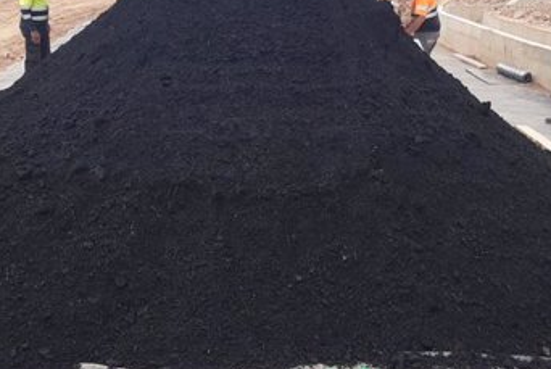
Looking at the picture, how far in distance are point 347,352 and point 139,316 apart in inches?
39.6

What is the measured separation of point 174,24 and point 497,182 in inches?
92.1

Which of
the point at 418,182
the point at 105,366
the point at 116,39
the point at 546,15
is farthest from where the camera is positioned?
the point at 546,15

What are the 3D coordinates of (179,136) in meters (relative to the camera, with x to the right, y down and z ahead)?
(-0.54, -0.27, 4.36)

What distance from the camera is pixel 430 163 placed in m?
4.41

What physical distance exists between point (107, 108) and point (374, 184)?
1.65 m

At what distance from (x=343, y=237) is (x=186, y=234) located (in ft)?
2.65

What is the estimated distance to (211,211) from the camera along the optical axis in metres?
4.03

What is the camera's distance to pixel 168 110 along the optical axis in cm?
453

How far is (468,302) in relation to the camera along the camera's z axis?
153 inches

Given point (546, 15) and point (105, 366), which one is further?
point (546, 15)

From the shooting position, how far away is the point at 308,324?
372cm

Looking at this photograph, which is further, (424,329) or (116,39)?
(116,39)

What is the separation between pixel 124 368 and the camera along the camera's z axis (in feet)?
11.6

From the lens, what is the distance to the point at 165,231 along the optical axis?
4.00 m

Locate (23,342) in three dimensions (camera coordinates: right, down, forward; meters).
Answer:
(-1.17, 0.73, 3.60)

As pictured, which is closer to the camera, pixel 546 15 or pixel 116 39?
pixel 116 39

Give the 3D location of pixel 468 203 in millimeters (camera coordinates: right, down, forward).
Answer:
(1056, 107, 4279)

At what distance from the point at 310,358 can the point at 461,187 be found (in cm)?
140

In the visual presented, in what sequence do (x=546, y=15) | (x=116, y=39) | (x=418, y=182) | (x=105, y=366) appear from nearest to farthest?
(x=105, y=366)
(x=418, y=182)
(x=116, y=39)
(x=546, y=15)

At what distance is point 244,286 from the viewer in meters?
3.83

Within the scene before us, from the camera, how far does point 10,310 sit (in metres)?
3.72

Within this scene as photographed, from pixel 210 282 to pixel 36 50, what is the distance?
16.3 feet
